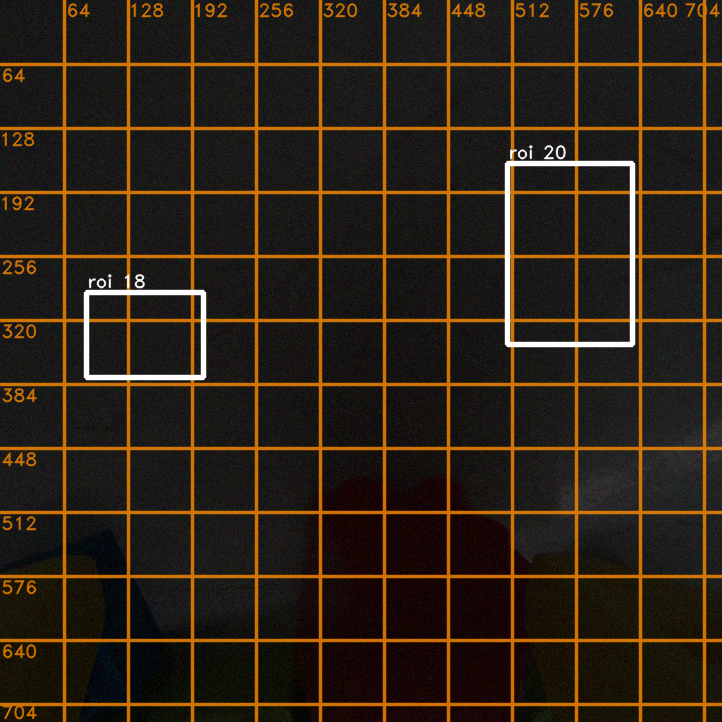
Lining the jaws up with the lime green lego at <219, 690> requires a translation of 19 mm left and 46 mm down.
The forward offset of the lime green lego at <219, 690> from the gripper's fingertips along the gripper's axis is 15 mm.
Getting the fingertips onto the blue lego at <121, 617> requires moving 41 mm left, 34 mm down and 23 mm forward.
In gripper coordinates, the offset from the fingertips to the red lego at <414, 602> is 16 mm right, 1 mm down and 2 mm back.
